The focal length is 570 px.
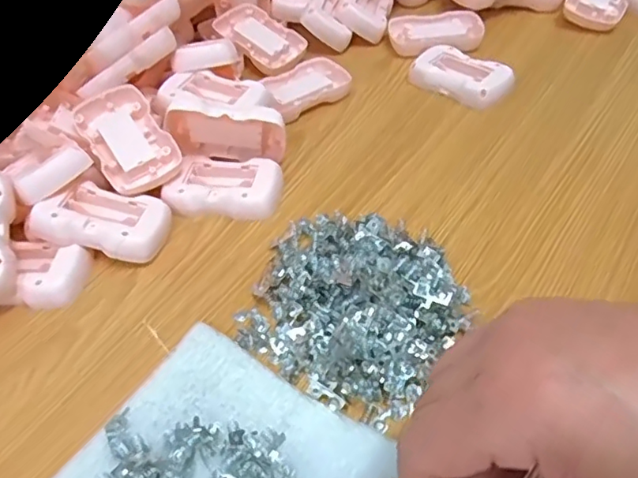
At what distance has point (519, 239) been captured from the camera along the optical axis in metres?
0.379

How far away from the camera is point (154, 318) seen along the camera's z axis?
0.354 m

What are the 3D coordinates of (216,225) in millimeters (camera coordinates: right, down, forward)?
(-75, -10, 413)

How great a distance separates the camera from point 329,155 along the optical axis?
0.455m

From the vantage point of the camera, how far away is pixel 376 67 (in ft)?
1.752

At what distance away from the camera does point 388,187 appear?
43.1 centimetres

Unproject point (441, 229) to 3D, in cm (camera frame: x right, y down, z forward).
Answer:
(8.5, -0.7, 39.2)

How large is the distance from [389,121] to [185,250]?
207 mm

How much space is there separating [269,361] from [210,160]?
0.181 m

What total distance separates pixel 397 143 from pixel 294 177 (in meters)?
0.093

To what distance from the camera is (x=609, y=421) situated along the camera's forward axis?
157 mm

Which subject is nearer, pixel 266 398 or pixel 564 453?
pixel 564 453

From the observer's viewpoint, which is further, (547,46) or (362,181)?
(547,46)

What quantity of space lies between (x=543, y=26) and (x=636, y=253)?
0.993ft

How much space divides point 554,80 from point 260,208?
0.983 ft

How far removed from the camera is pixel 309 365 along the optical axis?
0.314 metres

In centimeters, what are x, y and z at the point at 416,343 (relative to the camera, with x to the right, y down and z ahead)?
(5.4, 5.8, 31.1)

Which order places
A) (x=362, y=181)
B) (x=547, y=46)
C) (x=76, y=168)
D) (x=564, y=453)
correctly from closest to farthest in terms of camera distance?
(x=564, y=453) → (x=76, y=168) → (x=362, y=181) → (x=547, y=46)

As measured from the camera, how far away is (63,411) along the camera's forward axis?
0.319 metres

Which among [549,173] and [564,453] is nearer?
[564,453]

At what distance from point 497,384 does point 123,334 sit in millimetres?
248

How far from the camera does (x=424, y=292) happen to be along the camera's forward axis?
32.6 centimetres

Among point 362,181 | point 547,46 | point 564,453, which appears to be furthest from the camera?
point 547,46
